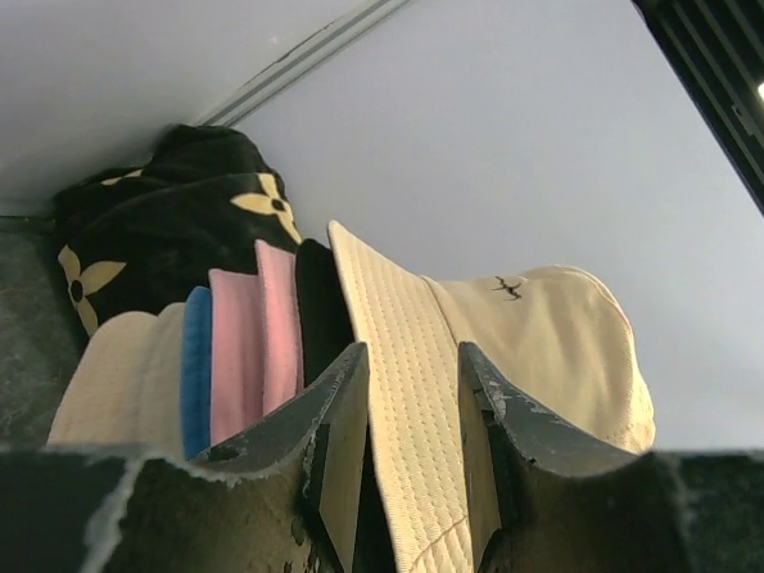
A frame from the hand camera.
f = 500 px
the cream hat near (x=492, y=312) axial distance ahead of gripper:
7.2 centimetres
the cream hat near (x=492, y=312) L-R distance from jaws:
4.0 centimetres to the right
